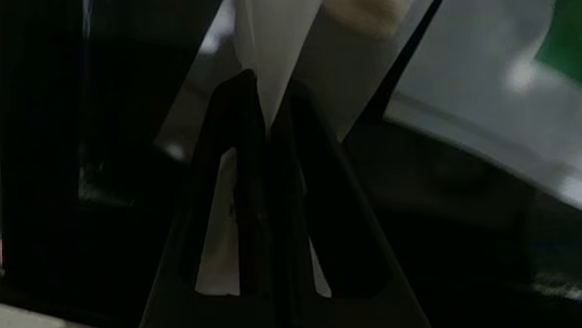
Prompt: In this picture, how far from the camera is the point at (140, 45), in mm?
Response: ~157 millimetres

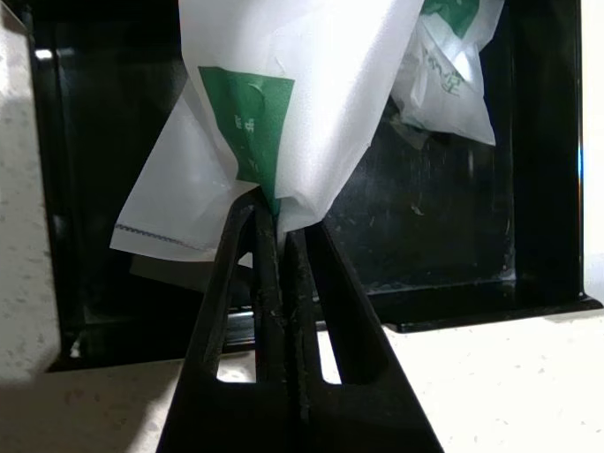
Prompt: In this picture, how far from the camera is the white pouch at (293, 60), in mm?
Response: ~116 millimetres

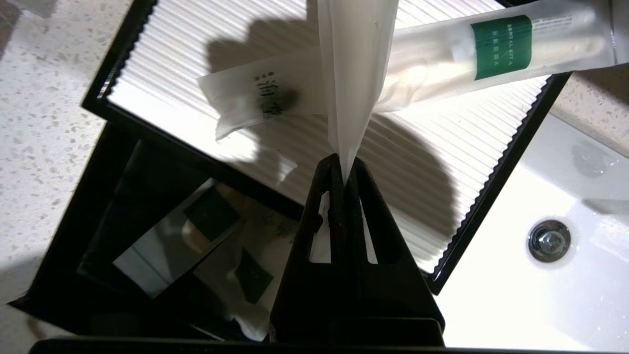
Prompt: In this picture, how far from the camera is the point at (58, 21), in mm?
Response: ~216 millimetres

